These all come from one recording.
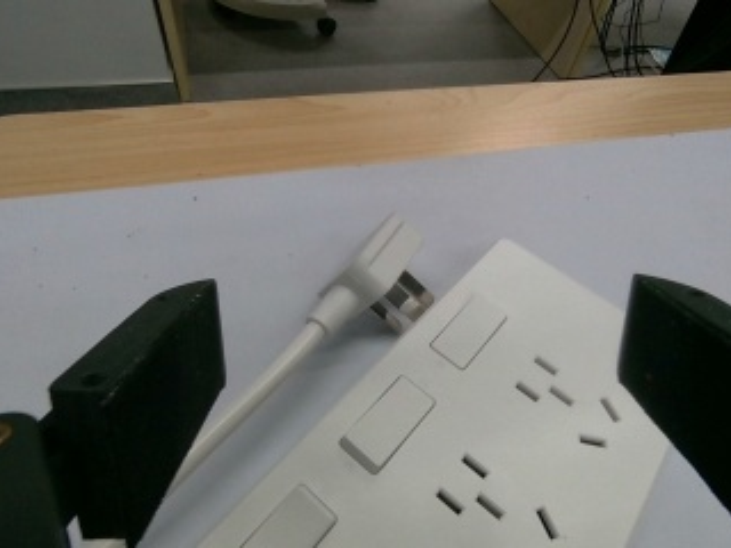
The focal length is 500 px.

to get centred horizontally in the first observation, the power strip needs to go left.
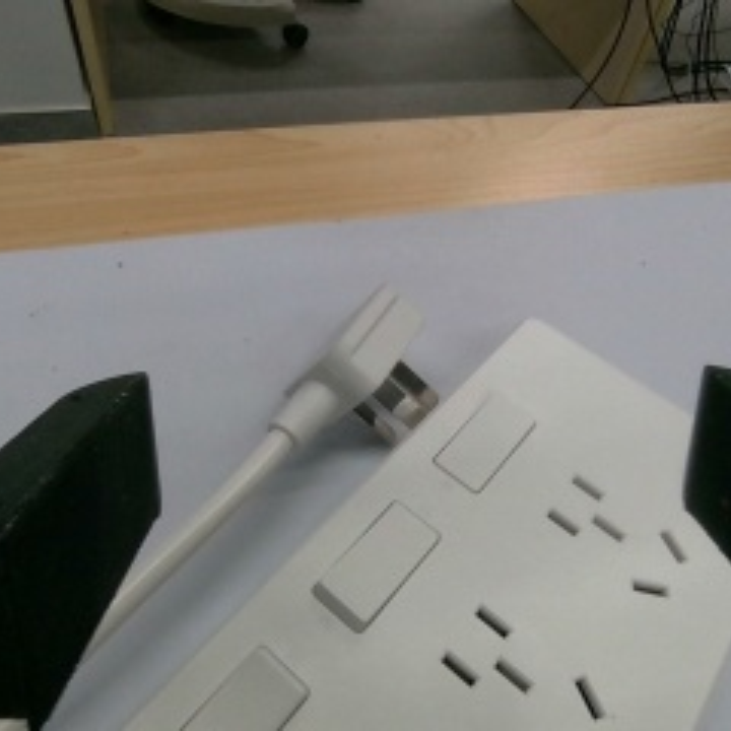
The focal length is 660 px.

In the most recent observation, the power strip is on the right.
